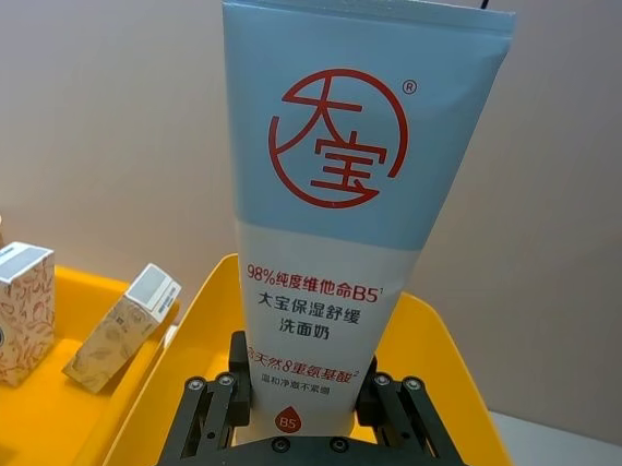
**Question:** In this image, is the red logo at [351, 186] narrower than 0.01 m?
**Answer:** No.

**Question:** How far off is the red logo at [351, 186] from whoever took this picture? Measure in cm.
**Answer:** Roughly 9.8 cm.

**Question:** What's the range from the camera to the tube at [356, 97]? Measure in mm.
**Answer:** Roughly 86 mm.

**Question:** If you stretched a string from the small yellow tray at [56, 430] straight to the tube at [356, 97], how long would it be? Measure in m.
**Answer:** Roughly 0.337 m.

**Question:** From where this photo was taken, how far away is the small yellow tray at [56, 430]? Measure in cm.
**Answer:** Roughly 32.0 cm.

